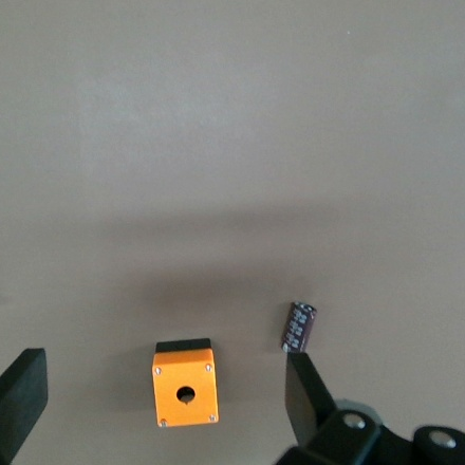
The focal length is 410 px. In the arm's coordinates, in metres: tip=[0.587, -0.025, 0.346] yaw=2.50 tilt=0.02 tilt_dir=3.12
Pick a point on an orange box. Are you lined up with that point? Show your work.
Orange box: pixel (184, 365)
Going straight down, the gripper lands at: (180, 232)
Offset right in the image: about 0.003 m
Offset up in the image: about -0.148 m
Image right, in the arm's axes = (cos(yaw), sin(yaw)) = (cos(2.50), sin(2.50)) = (-0.801, 0.598)
Image up, in the arm's axes = (-sin(yaw), cos(yaw)) = (-0.598, -0.801)
Move = offset right * image right + offset up * image up = 0.003 * (-0.801, 0.598) + (-0.148) * (-0.598, -0.801) = (0.086, 0.120) m
Target = tip + move = (0.587, -0.025) + (0.086, 0.120) = (0.673, 0.095) m
Distance to move = sqrt(0.086^2 + 0.120^2) = 0.148 m
Lined up (within 0.02 m)? 0.148 >= 0.02, so no
